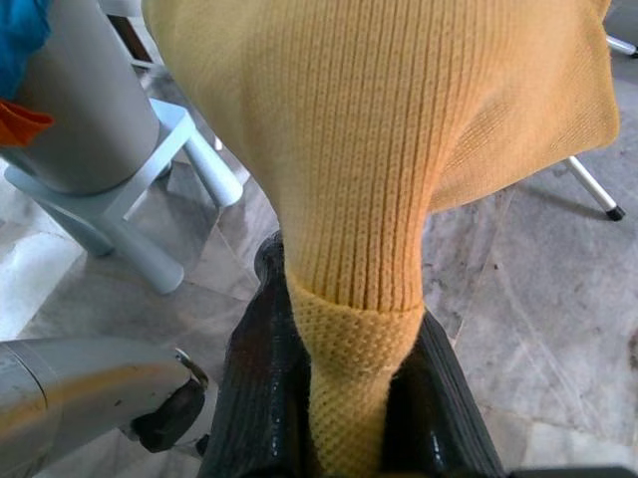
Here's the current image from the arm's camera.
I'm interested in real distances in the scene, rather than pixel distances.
Question: Please compute the straight-line distance between the spot at pixel [199, 341] and the spot at pixel [279, 123].
Answer: approximately 87.0 centimeters

Question: How far does the shirt located at [351, 300] lie from the point of view of this shot?
Answer: approximately 5.6 centimeters

Question: Is the spot at pixel [583, 272] more in the foreground than the spot at pixel [79, 253]?
Answer: yes

Question: Let me know the depth of the spot at pixel [459, 276].
Answer: approximately 85.8 centimeters

Question: How far is the spot at pixel [199, 341] from where the picture was taken?
Answer: approximately 86.0 centimeters

Question: From the spot at pixel [79, 253], how far is the shirt located at [351, 300]?
Answer: approximately 113.4 centimeters

Question: Along the viewing direction, how far away is the spot at pixel [279, 123]?
Answer: approximately 6.3 centimeters

